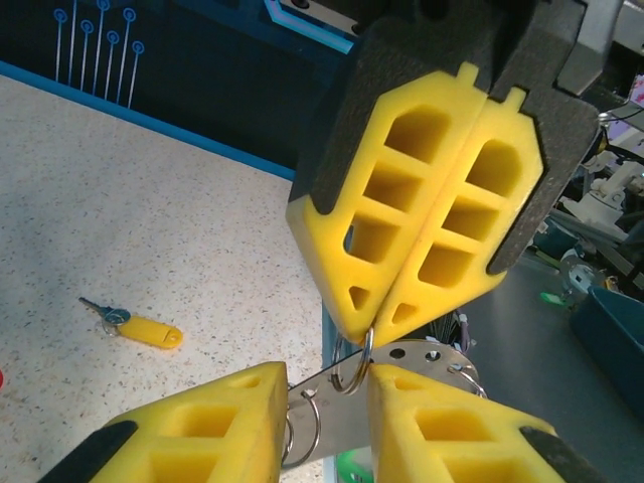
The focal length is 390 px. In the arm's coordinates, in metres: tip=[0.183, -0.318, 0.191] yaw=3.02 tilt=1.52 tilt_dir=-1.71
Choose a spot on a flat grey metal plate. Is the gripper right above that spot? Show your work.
Flat grey metal plate: pixel (341, 422)
Going straight down, the gripper lands at: (289, 448)
Error right in the image: about 0.011 m
Error up in the image: about 0.005 m
Image right, in the arm's axes = (cos(yaw), sin(yaw)) = (cos(3.02), sin(3.02)) = (-0.993, 0.121)
Image up, in the arm's axes = (-sin(yaw), cos(yaw)) = (-0.121, -0.993)
Move = error right * image right + error up * image up = 0.011 * (-0.993, 0.121) + 0.005 * (-0.121, -0.993) = (-0.012, -0.004) m
Goal = tip + move = (0.183, -0.318) + (-0.012, -0.004) = (0.171, -0.322) m
Length of the move = sqrt((-0.012)^2 + (-0.004)^2) = 0.013 m
Lined up (within 0.02 m)? 0.013 < 0.02, so yes
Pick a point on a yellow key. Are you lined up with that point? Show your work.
Yellow key: pixel (149, 331)
Going straight down, the gripper lands at: (289, 448)
Error right in the image: about -0.078 m
Error up in the image: about 0.158 m
Image right, in the arm's axes = (cos(yaw), sin(yaw)) = (cos(3.02), sin(3.02)) = (-0.993, 0.121)
Image up, in the arm's axes = (-sin(yaw), cos(yaw)) = (-0.121, -0.993)
Move = error right * image right + error up * image up = -0.078 * (-0.993, 0.121) + 0.158 * (-0.121, -0.993) = (0.058, -0.166) m
Goal = tip + move = (0.183, -0.318) + (0.058, -0.166) = (0.241, -0.484) m
Length of the move = sqrt(0.058^2 + (-0.166)^2) = 0.176 m
Lined up (within 0.02 m)? 0.176 >= 0.02, so no
